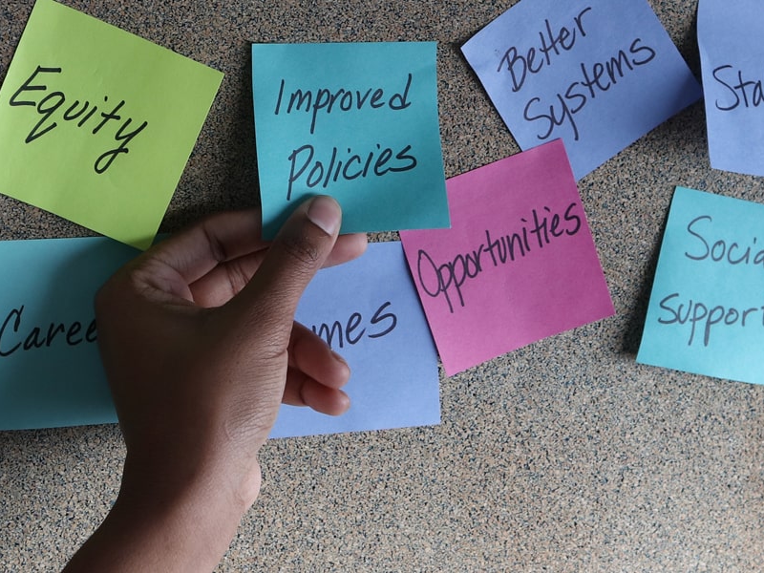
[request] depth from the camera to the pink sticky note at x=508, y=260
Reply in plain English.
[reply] It's roughly 0.452 meters from the lens.
